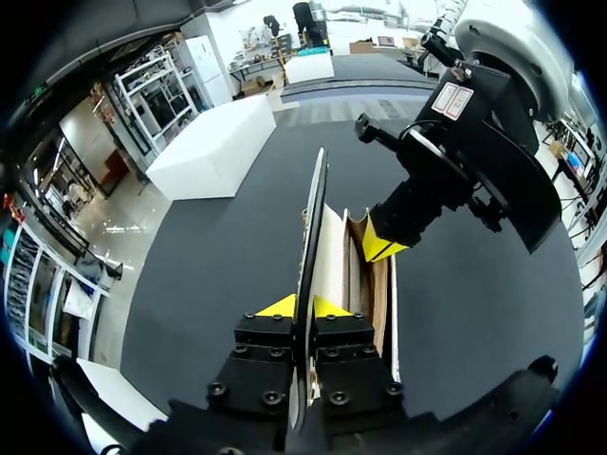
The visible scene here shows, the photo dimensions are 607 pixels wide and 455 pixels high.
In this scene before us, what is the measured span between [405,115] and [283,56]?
202.15 inches

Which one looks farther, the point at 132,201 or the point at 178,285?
the point at 132,201

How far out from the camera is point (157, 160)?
0.495 metres

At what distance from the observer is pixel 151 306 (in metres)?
0.359

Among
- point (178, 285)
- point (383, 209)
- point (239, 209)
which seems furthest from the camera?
point (239, 209)

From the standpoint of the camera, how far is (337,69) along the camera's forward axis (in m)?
1.271

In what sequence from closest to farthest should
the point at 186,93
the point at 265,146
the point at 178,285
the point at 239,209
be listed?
the point at 178,285
the point at 239,209
the point at 265,146
the point at 186,93

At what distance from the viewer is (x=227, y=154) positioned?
0.460 meters

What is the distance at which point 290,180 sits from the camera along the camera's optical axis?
501 mm

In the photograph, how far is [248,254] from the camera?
1.295ft

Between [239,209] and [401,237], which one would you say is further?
[239,209]

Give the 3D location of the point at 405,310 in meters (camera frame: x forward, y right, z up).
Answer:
(0.269, 0.162, -0.134)

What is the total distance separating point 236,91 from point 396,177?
565.9 centimetres

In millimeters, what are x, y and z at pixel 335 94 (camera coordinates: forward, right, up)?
(985, 189, 773)

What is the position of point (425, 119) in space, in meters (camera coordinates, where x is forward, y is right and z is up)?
(0.100, 0.080, 0.069)

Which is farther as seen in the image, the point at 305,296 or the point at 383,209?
the point at 383,209

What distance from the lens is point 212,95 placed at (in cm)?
355.9

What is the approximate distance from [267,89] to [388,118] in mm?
5134

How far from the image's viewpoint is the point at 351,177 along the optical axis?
46.2 cm

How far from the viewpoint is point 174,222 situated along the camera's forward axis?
517 millimetres

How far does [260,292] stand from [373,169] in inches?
15.07

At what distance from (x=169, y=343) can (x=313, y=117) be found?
86.1 centimetres

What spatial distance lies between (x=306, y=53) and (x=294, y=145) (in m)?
1.886
